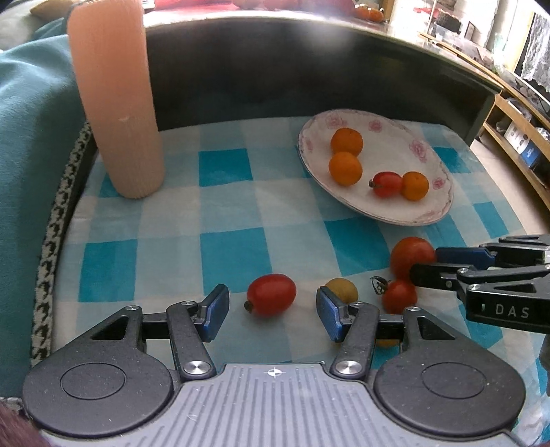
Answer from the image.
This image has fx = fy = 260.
**If each object's y is its pixel distance from the top edge of the image, which is farther from zero, the big red tomato at (410, 256) or the tall ribbed pink cup?**
the big red tomato

**Seen from the camera, does reaching the big red tomato at (410, 256) from its right put the hand between the tall ribbed pink cup and the big red tomato at (410, 256)?**
no

**If the wrist camera rolled 180 degrees about its lens axis, on which side of the tall ribbed pink cup would the red oval tomato at (271, 299) appear, right or left?**
left

**After exchanging the two side halves of this picture, would the right half contain the big red tomato at (410, 256)?**
no

**Sliding a ruler held flat across the picture from its top edge downward, which of the big red tomato at (410, 256) or the tall ribbed pink cup does the ruler reach first?**
the tall ribbed pink cup

